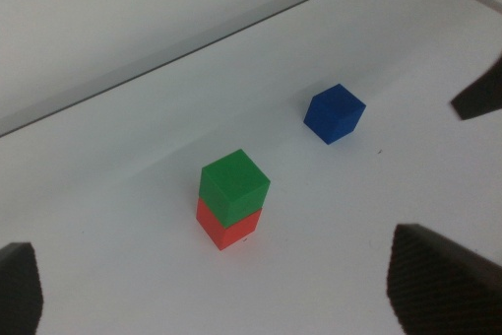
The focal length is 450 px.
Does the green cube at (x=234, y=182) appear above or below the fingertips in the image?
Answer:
above
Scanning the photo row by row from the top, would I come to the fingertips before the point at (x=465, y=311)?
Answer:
yes
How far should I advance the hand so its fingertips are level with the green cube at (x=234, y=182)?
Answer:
~11.4 in
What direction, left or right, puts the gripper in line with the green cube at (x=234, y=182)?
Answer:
right
